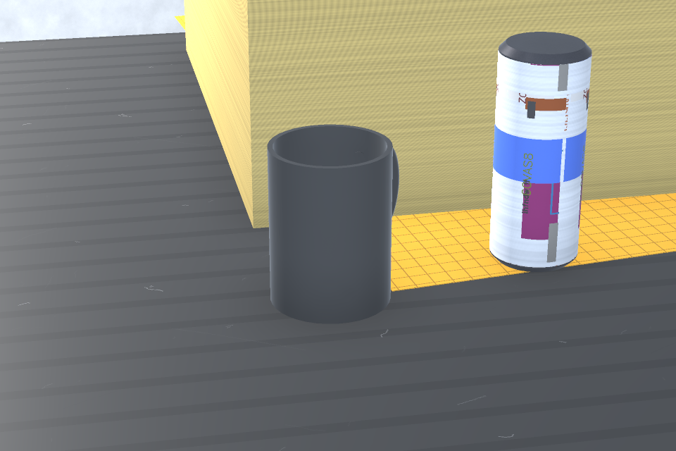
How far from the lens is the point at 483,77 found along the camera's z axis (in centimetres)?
91.1

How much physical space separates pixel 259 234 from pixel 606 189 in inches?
9.23

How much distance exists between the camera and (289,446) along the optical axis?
685mm

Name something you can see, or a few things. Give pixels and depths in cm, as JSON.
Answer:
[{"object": "mug", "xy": [331, 222], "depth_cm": 77.4}]

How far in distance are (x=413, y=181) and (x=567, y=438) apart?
10.96 inches

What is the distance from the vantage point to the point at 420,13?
2.906 ft

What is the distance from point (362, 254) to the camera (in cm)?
78.7

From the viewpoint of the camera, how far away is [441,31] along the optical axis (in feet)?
2.93

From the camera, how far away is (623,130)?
37.23 inches

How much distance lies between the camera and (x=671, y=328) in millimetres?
794

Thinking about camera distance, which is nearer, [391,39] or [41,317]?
[41,317]

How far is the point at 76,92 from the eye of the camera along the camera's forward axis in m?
1.17

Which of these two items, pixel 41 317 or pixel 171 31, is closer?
pixel 41 317

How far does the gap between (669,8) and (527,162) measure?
0.17 m

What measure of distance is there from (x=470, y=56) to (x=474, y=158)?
0.07 meters

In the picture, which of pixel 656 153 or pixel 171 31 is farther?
pixel 171 31

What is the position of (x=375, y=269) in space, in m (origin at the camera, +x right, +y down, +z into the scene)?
(0.021, 0.024, 0.797)

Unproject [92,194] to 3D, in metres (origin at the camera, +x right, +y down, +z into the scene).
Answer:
(-0.164, -0.021, 0.971)
